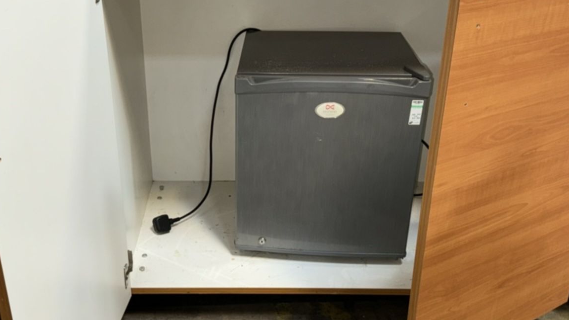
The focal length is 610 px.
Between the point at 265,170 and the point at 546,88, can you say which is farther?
the point at 265,170

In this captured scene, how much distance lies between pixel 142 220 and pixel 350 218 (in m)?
0.51

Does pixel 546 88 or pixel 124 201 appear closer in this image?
pixel 546 88

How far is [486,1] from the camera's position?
2.61 ft

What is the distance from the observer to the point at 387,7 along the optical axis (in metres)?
1.53

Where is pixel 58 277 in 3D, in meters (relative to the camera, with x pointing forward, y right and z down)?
(0.85, -0.32, 0.17)

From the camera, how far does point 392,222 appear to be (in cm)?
134

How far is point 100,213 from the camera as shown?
1.04m

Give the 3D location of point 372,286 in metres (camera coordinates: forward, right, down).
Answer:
(1.32, 0.19, 0.27)

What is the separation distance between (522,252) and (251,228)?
21.2 inches

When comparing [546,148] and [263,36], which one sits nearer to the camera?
[546,148]

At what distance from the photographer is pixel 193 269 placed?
131 centimetres

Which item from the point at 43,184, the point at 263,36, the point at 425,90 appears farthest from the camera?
the point at 263,36

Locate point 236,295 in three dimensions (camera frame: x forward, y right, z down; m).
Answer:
(1.40, -0.11, 0.31)

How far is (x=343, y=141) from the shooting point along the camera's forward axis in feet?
4.09

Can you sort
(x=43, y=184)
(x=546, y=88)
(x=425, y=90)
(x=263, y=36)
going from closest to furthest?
(x=43, y=184) < (x=546, y=88) < (x=425, y=90) < (x=263, y=36)

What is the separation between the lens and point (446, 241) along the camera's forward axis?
38.3 inches

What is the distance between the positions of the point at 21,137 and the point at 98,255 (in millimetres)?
381

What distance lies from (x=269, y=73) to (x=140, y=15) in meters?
0.48

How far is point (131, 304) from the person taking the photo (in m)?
1.35

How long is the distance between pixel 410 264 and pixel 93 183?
2.45 feet

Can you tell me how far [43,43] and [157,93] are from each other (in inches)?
33.0

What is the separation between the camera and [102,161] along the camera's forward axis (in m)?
1.05
